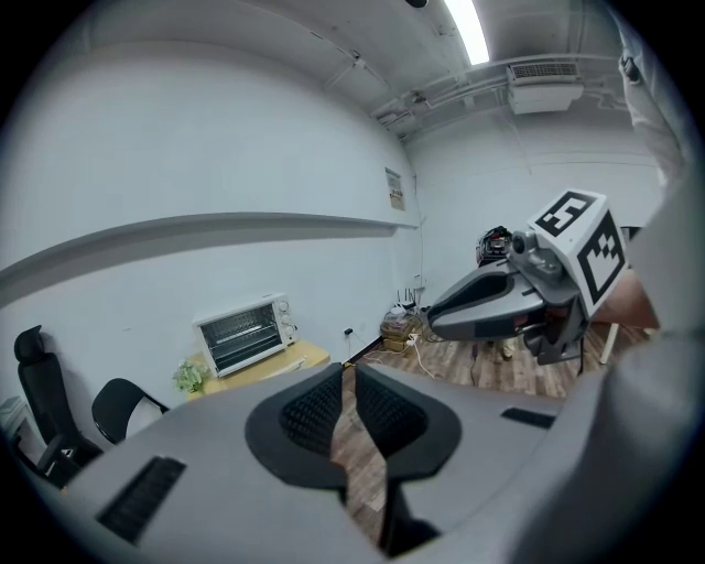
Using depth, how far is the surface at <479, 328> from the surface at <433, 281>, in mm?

~2708 millimetres.

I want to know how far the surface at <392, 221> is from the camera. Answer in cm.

~195.2 centimetres.

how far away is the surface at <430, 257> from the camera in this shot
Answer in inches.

~99.2 inches.

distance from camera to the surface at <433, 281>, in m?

~2.539 metres.

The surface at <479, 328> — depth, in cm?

~11.2 centimetres.

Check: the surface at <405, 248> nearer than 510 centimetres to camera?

Yep.

